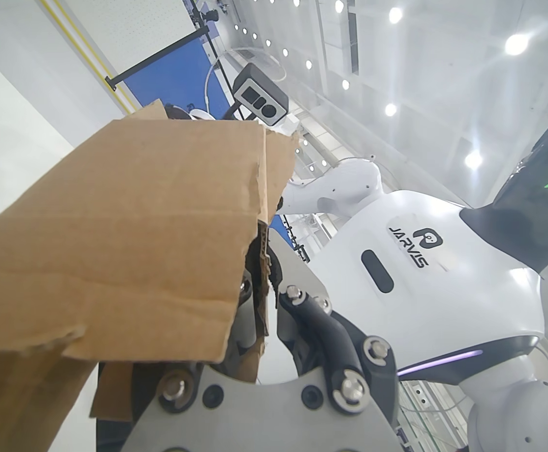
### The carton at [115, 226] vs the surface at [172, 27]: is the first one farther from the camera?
no

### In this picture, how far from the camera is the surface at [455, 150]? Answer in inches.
156.0 inches

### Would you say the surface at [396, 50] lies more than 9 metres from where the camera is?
no

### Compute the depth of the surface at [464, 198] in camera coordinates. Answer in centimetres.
422.1 centimetres

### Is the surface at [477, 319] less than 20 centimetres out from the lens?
no

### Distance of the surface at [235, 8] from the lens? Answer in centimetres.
578.3 centimetres

